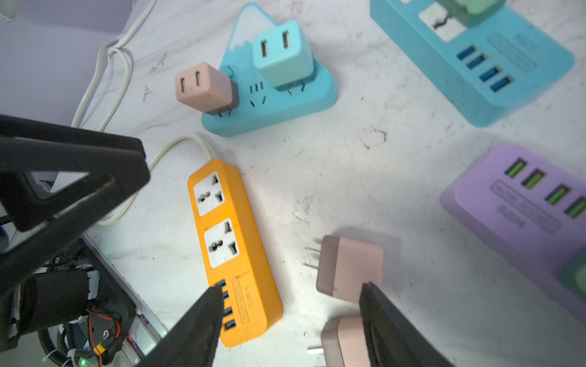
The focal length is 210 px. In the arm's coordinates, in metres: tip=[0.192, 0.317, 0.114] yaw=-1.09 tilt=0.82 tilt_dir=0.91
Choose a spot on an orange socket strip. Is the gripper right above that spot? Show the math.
Orange socket strip: at (228, 242)
Going straight down, the gripper lands at: (325, 271)
Error right in the image ≈ -0.089 m
Error up in the image ≈ 0.020 m
Image right, in the arm's axes = (cos(yaw), sin(yaw)) = (cos(-1.09), sin(-1.09)) = (0.462, -0.887)
Image up, in the arm's axes = (-sin(yaw), cos(yaw)) = (0.887, 0.462)
Move = error right × image right + error up × image up = -0.089 × (0.462, -0.887) + 0.020 × (0.887, 0.462) = (-0.023, 0.088) m
Goal = tip + move = (0.192, 0.317) + (-0.023, 0.088) = (0.169, 0.405) m
Length of the move = √((-0.023)² + 0.088²) = 0.091 m
Lined up (within 0.02 m)? 0.091 ≥ 0.02, so no
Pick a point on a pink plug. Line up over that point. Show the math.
Pink plug: at (349, 267)
Going straight down, the gripper lands at: (325, 271)
Error right in the image ≈ 0.018 m
Error up in the image ≈ 0.003 m
Image right, in the arm's axes = (cos(yaw), sin(yaw)) = (cos(-1.09), sin(-1.09)) = (0.462, -0.887)
Image up, in the arm's axes = (-sin(yaw), cos(yaw)) = (0.887, 0.462)
Move = error right × image right + error up × image up = 0.018 × (0.462, -0.887) + 0.003 × (0.887, 0.462) = (0.011, -0.015) m
Goal = tip + move = (0.192, 0.317) + (0.011, -0.015) = (0.203, 0.302) m
Length of the move = √(0.011² + (-0.015)²) = 0.019 m
Already lined up (within 0.02 m)? 0.019 < 0.02, so yes
